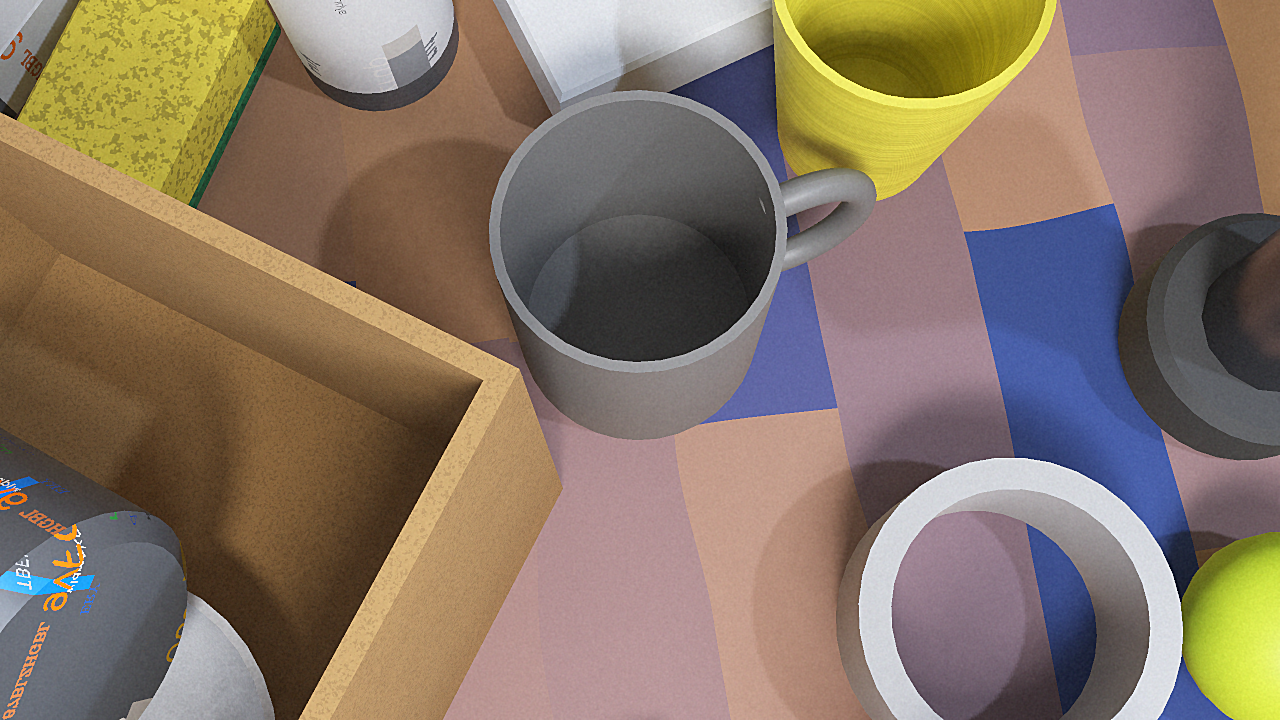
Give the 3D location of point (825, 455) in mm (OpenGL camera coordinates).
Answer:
(63, -32, -459)

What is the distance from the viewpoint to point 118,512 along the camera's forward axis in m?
0.347

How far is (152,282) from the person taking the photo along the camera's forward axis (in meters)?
0.421

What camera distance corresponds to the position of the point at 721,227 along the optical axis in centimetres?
45.3

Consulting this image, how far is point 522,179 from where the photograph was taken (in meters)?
0.391

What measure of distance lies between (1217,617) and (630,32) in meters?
0.263

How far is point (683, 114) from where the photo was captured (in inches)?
15.30

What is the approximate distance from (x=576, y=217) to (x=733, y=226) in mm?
56

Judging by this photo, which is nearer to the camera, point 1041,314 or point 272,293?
point 272,293

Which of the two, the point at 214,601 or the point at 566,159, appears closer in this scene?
the point at 566,159

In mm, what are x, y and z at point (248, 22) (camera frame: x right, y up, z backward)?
(-135, 116, -467)

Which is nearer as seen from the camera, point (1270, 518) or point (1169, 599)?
point (1169, 599)

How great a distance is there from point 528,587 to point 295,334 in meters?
0.126

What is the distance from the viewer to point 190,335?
1.528 feet

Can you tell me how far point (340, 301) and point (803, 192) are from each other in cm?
15.2

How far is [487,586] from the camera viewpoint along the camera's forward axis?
395 mm

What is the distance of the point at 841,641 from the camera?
43.5 cm

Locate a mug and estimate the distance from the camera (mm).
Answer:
[651, 256], 472 mm
